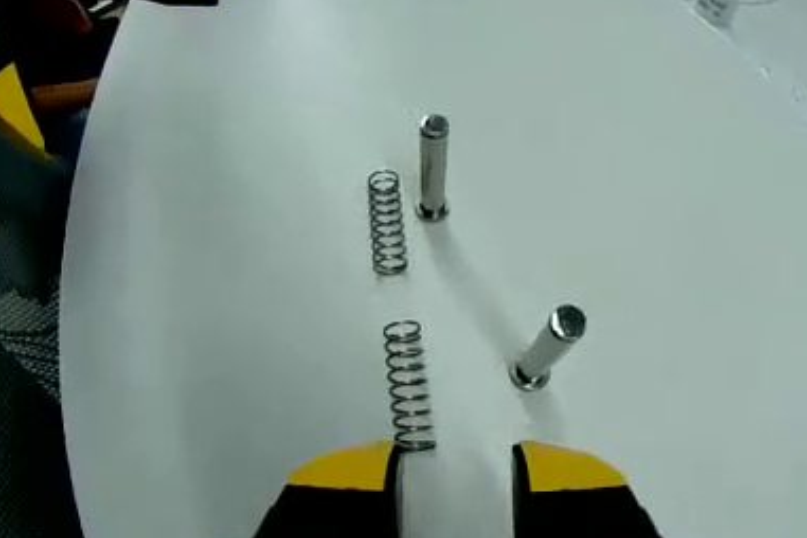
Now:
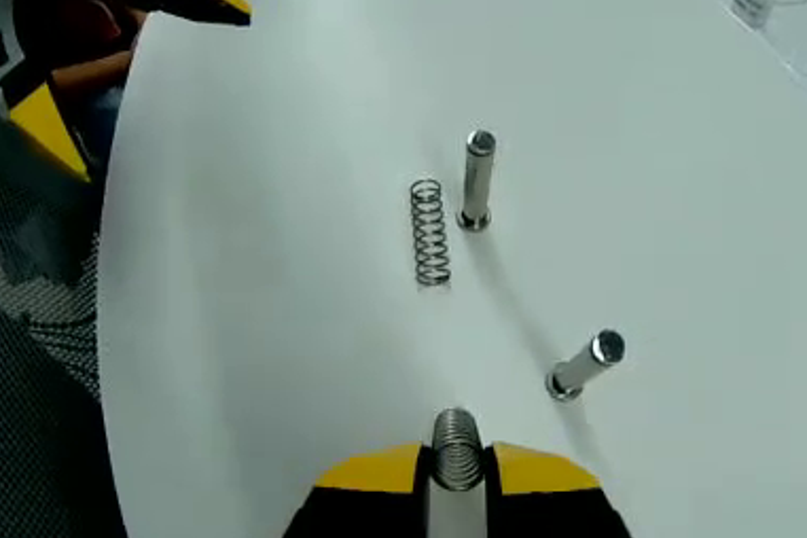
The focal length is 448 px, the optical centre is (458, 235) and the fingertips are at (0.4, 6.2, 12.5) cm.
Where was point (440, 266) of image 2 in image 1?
[398, 256]
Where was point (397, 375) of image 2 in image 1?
[355, 369]
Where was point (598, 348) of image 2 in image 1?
[557, 323]
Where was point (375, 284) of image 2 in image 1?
[334, 276]
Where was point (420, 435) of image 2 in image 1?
[384, 430]
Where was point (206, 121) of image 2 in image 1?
[175, 123]
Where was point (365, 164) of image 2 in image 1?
[327, 160]
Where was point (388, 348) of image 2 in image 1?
[346, 340]
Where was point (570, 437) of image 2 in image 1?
[537, 427]
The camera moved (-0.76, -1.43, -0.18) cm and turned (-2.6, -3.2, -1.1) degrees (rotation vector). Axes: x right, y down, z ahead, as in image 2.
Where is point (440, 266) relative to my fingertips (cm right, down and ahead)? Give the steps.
Match in image 1: (398, 256)
Lens distortion: small
With the camera's turn undone = (398, 256) rotated by (2.6, 3.2, 1.1) degrees = (423, 235)
Disparity in y = 235 - 266 = -31 px
Pixels from centre = 235 - 235 = 0 px
Depth = (focal length * move down - pixels from centre * move ahead) / disparity = (448 * (-1.43) - 0 * (-0.18)) / (-31) = (-640.64 - 0) / (-31) = -640.64 / (-31) = 20.7 cm
Right of the camera = (x - centre x) * depth / focal length = (440 - 458) * 20.7 / 448 = -0.8 cm
Down from the camera = (y - centre y) * depth / focal length = (266 - 235) * 20.7 / 448 = 1.4 cm
Offset = (right, down, depth) - fingertips = (-0.8, 1.4, 20.7) - (0.4, 6.2, 12.5) = (-1.2, -4.8, 8.2) cm
Between the fingers? no
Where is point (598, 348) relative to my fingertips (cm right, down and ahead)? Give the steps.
Match in image 1: (557, 323)
Lens distortion: too large to triangulate
Depth: about 13.5 cm
Right of the camera: about 4.5 cm
Down from the camera: about 3.6 cm
Offset = (right, down, depth) - fingertips = (4.5, 3.6, 13.5) - (0.4, 6.2, 12.5) = (4.1, -2.6, 1.0) cm
Between the fingers? no
